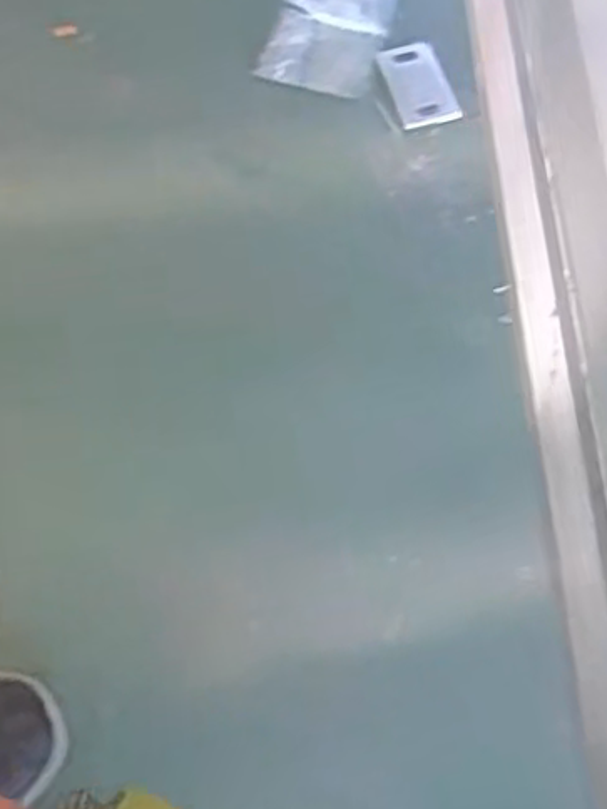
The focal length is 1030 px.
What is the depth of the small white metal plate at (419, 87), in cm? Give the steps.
Opposite edges: (401, 45), (432, 129)
Real span: about 8.2 cm
Span in pixels = sqrt((432 - 401)^2 + (129 - 45)^2) = 90 px
Depth = focal length * real span / span in pixels = 1030 * 8.2 / 90 = 93.8 cm
